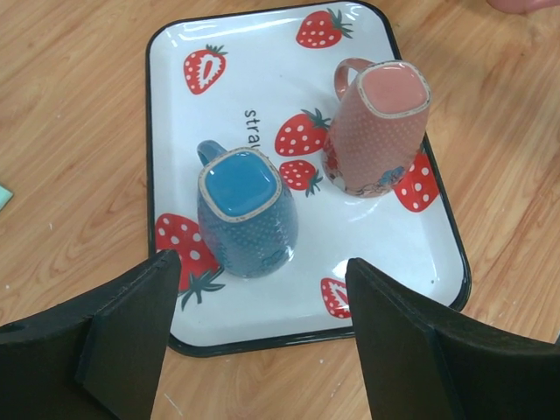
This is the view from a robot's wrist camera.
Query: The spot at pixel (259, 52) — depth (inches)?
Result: 16.4 in.
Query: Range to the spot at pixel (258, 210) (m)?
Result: 0.239 m.
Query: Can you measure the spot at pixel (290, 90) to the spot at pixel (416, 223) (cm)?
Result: 18.6 cm.
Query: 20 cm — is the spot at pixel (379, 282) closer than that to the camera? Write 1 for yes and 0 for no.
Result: 1
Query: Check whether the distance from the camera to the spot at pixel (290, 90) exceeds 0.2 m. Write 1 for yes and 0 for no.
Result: 1
